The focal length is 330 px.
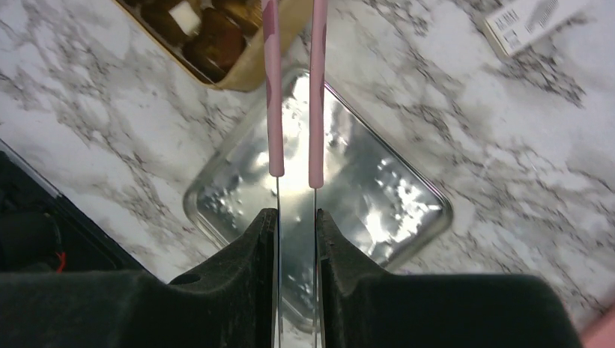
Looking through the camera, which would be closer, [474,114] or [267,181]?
[474,114]

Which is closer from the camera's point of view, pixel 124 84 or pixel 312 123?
pixel 312 123

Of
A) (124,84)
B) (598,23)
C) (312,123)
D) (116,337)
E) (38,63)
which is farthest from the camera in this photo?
(38,63)

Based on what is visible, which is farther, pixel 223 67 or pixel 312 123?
pixel 223 67

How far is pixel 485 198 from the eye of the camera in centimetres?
25.8

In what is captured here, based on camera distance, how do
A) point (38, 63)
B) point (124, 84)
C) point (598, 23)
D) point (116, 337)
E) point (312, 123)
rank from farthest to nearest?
point (38, 63) → point (124, 84) → point (598, 23) → point (312, 123) → point (116, 337)

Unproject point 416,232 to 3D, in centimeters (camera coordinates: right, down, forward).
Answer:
(9.3, 5.0, 27.5)

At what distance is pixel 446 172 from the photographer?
10.28 inches

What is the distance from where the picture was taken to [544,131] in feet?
0.782

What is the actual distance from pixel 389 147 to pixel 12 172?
42.0cm

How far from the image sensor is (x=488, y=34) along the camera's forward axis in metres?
0.227

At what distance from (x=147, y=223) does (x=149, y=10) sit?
0.685 ft

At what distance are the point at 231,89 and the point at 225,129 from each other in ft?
0.197

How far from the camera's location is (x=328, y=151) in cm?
28.0

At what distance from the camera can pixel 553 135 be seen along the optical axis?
9.35 inches

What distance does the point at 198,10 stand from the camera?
0.250 meters

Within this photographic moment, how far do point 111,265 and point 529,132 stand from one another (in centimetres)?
42.5

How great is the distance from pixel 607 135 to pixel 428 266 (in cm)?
16.3

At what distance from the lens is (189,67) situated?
0.242 metres

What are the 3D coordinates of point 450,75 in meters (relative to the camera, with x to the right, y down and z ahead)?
(0.109, -0.075, 0.247)

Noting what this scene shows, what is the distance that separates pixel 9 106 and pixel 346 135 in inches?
14.87

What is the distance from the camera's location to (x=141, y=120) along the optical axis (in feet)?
1.057

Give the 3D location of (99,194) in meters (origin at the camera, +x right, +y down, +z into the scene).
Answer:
(-0.227, 0.023, 0.354)
